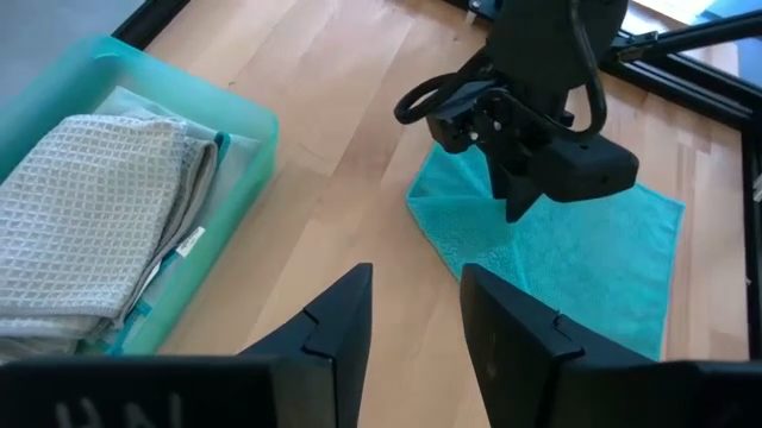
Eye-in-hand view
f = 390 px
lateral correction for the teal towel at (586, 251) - Right by 203 millimeters
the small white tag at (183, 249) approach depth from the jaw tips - 164 millimeters
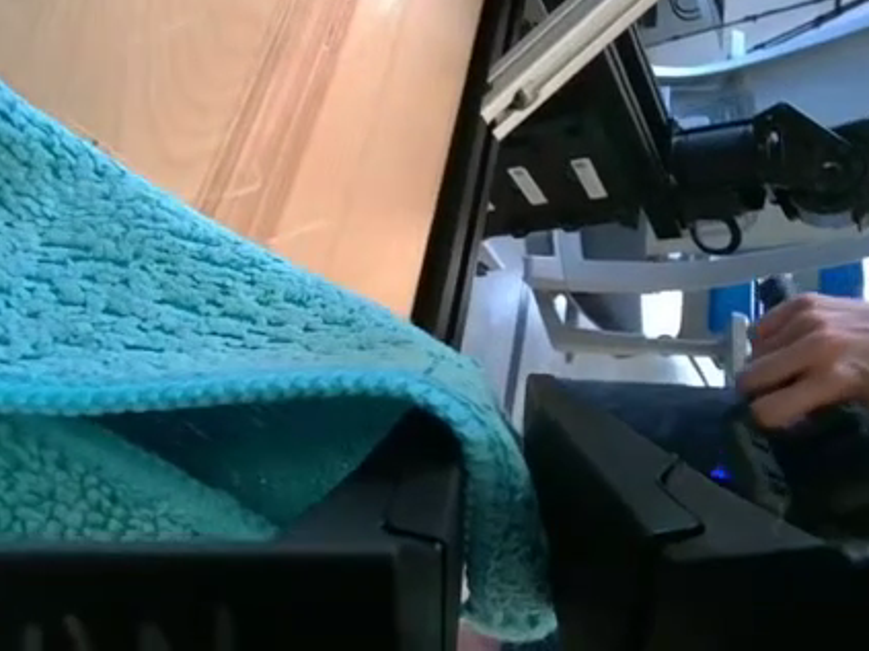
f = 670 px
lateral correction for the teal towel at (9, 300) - Left by 69 millimeters
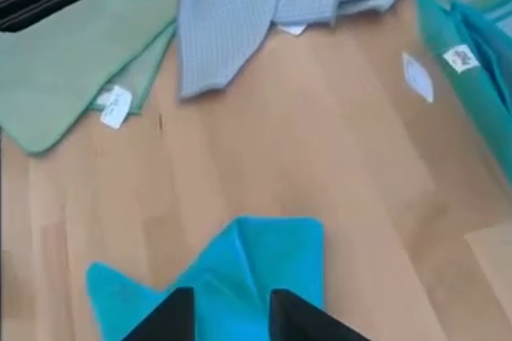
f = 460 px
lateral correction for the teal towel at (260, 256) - Right by 50 millimeters
